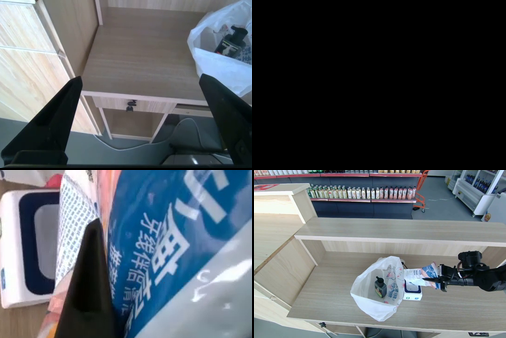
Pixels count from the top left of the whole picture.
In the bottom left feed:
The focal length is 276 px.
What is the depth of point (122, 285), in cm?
7.3
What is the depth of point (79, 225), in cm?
12.5
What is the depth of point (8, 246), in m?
0.219
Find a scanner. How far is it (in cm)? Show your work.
Position in the image: (27, 245)
Edges: (27, 190), (27, 305)
Apparent span = 305 - 190 = 115 px
Real span ≈ 9.2 cm
Distance from the camera = focal length · real span / apparent span = 276 · 9.2 / 115 = 22.1 cm
